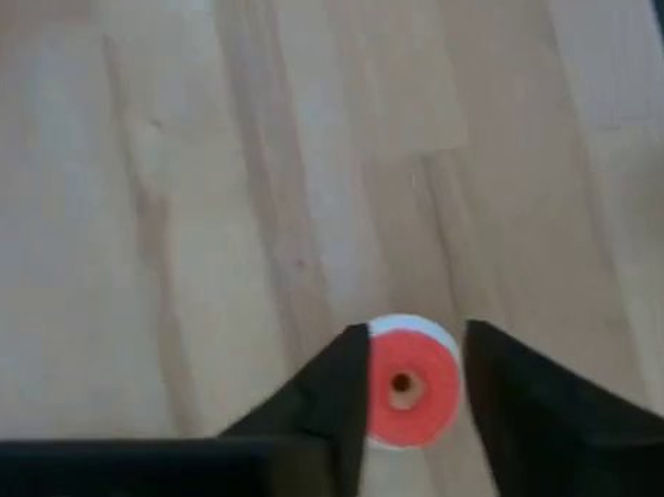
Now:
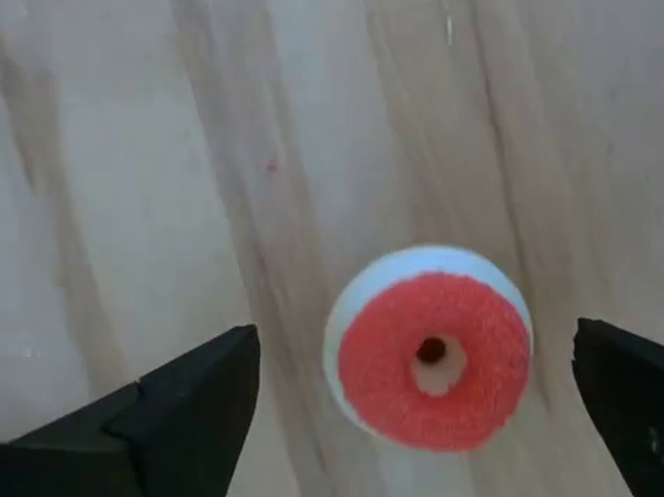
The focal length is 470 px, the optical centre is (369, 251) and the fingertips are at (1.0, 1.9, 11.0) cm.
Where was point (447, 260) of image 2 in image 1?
[411, 323]
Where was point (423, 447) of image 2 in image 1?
[397, 445]
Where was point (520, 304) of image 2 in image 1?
[454, 349]
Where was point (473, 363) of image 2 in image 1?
[428, 389]
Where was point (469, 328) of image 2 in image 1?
[425, 366]
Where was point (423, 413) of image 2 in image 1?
[397, 422]
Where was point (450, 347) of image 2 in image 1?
[414, 379]
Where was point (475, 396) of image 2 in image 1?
[428, 408]
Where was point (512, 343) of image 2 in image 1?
[450, 374]
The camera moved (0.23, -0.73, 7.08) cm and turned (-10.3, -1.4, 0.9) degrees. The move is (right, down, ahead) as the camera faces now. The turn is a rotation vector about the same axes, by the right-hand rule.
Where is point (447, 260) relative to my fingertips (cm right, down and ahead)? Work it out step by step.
Same point in image 1: (411, 323)
Lens distortion: small
Without the rotation = (411, 323) rotated by (10.3, 1.4, -0.9) degrees = (423, 237)
Shift in x = 423 - 447 = -24 px
Pixels from centre = 423 - 369 = 54 px
Depth = (focal length * move right - pixels from centre * move ahead) / shift = (470 * 0.23 - 54 * 7.08) / (-24) = (108.1 - 382.32) / (-24) = -274.22 / (-24) = 11.4 cm
Right of the camera = (x - centre x) * depth / focal length = (447 - 369) * 11.4 / 470 = 1.9 cm
Down from the camera = (y - centre y) * depth / focal length = (260 - 251) * 11.4 / 470 = 0.2 cm
Offset = (right, down, depth) - fingertips = (1.9, 0.2, 11.4) - (1.0, 1.9, 11.0) = (0.9, -1.7, 0.4) cm
Between the fingers? maybe
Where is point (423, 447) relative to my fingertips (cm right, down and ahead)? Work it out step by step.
Same point in image 1: (397, 445)
Lens distortion: small
Without the rotation = (397, 445) rotated by (10.3, 1.4, -0.9) degrees = (409, 352)
Shift in y = 352 - 447 = -95 px
Pixels from centre = 352 - 251 = 101 px
Depth = (focal length * move down - pixels from centre * move ahead) / shift = (470 * (-0.73) - 101 * 7.08) / (-95) = (-343.1 - 715.08) / (-95) = -1058.18 / (-95) = 11.1 cm
Right of the camera = (x - centre x) * depth / focal length = (423 - 369) * 11.1 / 470 = 1.3 cm
Down from the camera = (y - centre y) * depth / focal length = (447 - 251) * 11.1 / 470 = 4.6 cm
Offset = (right, down, depth) - fingertips = (1.3, 4.6, 11.1) - (1.0, 1.9, 11.0) = (0.3, 2.7, 0.1) cm
Between the fingers? no
